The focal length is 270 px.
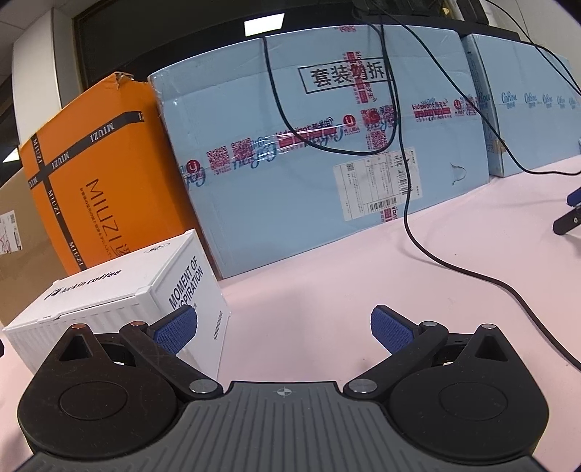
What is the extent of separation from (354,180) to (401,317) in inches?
10.24

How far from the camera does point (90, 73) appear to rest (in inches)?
60.61

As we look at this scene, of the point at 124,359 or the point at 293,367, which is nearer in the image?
the point at 124,359

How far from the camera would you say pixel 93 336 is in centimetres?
7.1

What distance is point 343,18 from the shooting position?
2.97m

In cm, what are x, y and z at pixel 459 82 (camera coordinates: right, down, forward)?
(28.4, -25.6, 30.6)

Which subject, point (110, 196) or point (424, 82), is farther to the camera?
point (424, 82)

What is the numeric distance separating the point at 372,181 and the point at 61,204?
0.41m

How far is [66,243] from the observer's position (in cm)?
28.8

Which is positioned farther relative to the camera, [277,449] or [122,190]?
[122,190]

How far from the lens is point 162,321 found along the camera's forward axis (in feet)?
0.34

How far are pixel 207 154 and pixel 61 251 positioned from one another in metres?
0.26

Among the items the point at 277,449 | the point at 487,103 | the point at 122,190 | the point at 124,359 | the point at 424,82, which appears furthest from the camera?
the point at 487,103

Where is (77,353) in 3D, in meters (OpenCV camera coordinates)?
(-0.071, 0.038, 0.068)

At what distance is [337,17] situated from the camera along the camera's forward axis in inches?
117.18

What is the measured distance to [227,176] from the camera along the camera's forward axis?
1.008 feet

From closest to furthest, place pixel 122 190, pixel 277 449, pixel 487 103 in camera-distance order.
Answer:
pixel 277 449 < pixel 122 190 < pixel 487 103

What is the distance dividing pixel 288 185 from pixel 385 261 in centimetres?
14.5

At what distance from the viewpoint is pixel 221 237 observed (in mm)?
329

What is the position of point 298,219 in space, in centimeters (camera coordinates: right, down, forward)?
(2.0, -2.9, 33.9)

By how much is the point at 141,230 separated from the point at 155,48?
3559 mm

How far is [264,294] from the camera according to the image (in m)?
0.29

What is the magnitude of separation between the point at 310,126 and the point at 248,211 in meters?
0.13
